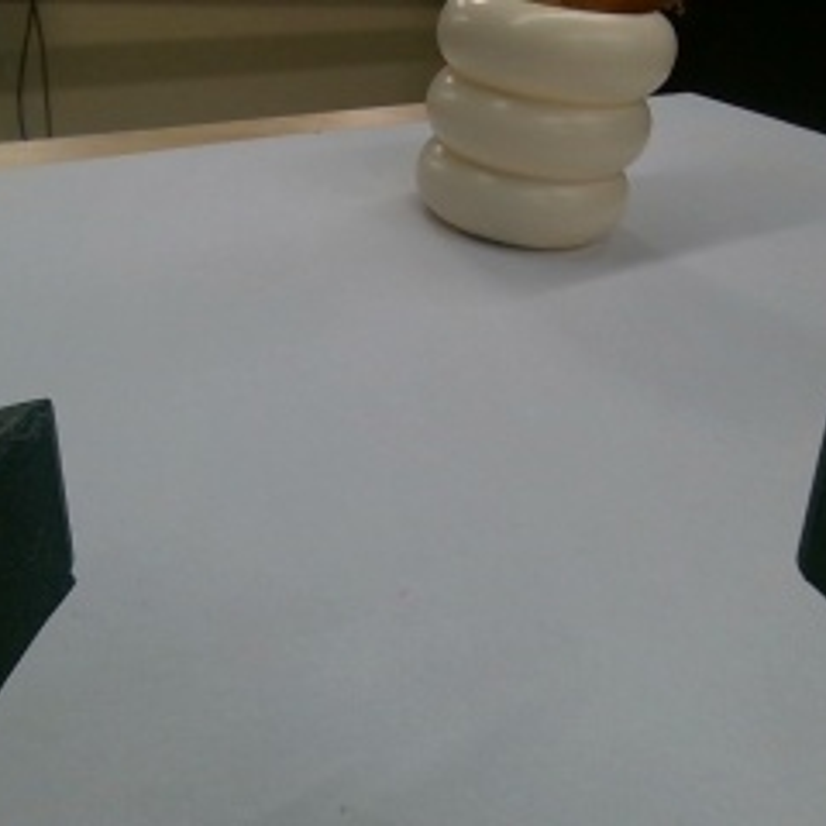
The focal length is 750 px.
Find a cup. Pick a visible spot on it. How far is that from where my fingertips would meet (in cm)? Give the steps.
Where the fingertips would meet: pixel (421, 426), depth: about 11.2 cm
Cup: pixel (538, 132), depth: about 31.8 cm
Ahead = object depth - fingertip depth = 31.8 - 11.2 = 20.6 cm
Right of the fingertips: about 6.8 cm
Down from the fingertips: about -12.2 cm
Straight-line distance = sqrt(ahead^2 + right^2 + down^2) = sqrt(20.6^2 + 6.8^2 + (-12.2)^2) = 24.9 cm
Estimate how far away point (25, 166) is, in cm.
37.7
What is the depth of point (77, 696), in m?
0.152
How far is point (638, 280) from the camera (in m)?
0.335
